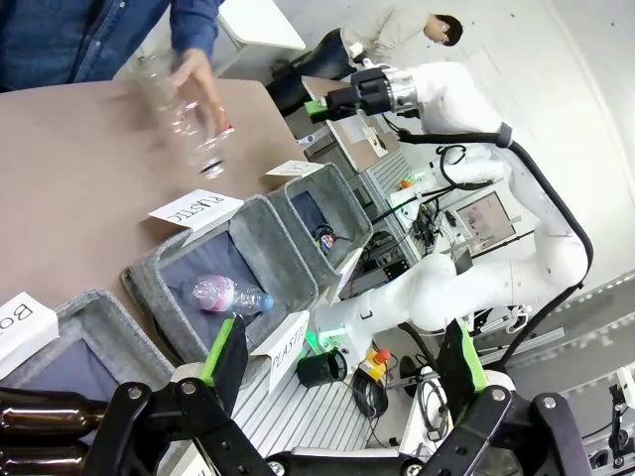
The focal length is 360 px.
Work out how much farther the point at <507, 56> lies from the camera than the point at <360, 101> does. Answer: It's 2.11 metres deeper.
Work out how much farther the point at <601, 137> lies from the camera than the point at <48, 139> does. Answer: It's 2.18 metres deeper.
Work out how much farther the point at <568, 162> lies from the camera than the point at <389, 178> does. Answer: It's 0.66 metres deeper.
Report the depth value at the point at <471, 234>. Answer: About 2.83 metres from the camera.
